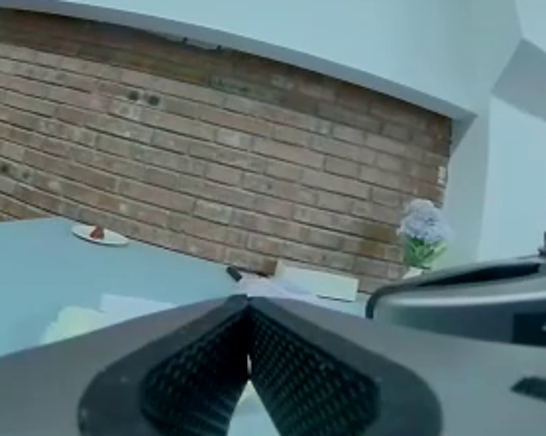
- the spot at (142, 240) range from camera: 34.5 in
- the spot at (293, 350) depth value: 3.7 in
- sensor-to-spot at (118, 36) distance: 31.5 in
- greater camera distance (the spot at (444, 374), the spot at (156, 77)): The spot at (156, 77)
- distance camera to the spot at (336, 303): 31.0 in
- range to the spot at (256, 4): 29.5 in
- dist the spot at (118, 36) to the spot at (293, 350): 43.2 in
- the spot at (444, 374) → the spot at (156, 77) length: 39.7 in
